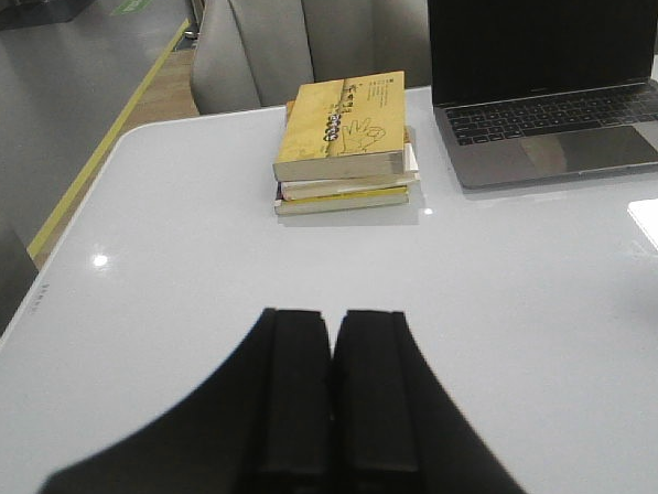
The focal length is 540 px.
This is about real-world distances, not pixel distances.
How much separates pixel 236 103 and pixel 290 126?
0.417 metres

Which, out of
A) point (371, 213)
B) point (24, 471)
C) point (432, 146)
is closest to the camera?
point (24, 471)

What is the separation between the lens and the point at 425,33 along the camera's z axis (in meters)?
0.973

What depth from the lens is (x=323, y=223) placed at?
1.968 feet

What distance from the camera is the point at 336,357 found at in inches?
4.12

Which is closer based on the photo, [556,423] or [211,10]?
[556,423]

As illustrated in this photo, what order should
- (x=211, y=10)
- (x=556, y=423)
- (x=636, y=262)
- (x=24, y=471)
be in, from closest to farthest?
(x=556, y=423) → (x=24, y=471) → (x=636, y=262) → (x=211, y=10)

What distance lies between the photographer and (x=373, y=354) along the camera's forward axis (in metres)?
0.098

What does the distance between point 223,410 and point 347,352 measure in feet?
0.092

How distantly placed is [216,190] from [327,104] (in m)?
0.179

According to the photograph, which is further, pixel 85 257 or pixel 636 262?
pixel 85 257

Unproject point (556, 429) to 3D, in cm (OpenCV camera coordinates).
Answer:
(15.7, 12.6, 38.1)

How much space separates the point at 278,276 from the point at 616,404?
12.14 inches

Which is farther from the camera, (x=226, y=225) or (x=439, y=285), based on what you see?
(x=226, y=225)

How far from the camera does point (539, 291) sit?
1.574 feet

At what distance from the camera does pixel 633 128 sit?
64.4 centimetres

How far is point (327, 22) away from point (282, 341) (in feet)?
3.455

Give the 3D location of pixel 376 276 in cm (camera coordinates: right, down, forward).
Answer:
(4.6, 2.8, 52.3)

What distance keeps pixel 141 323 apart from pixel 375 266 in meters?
0.229

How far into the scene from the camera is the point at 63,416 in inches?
17.56

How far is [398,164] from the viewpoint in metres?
0.578

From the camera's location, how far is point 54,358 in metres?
0.497

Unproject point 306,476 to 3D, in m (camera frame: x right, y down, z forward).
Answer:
(-0.003, 0.030, 0.071)
